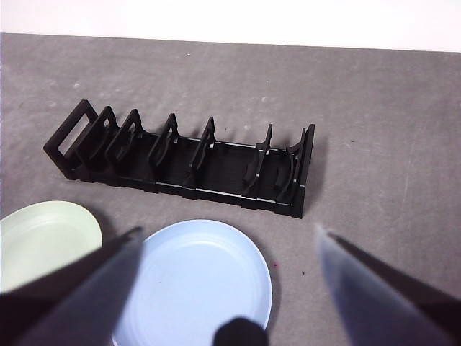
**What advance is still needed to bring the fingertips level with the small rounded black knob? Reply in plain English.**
Ignoring sideways offset, the small rounded black knob is ahead of the fingertips along the gripper's axis by 0.176 m.

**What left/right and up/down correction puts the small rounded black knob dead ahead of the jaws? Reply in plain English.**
To aim the arm at the small rounded black knob, jog it 0.007 m to the right and 0.247 m down.

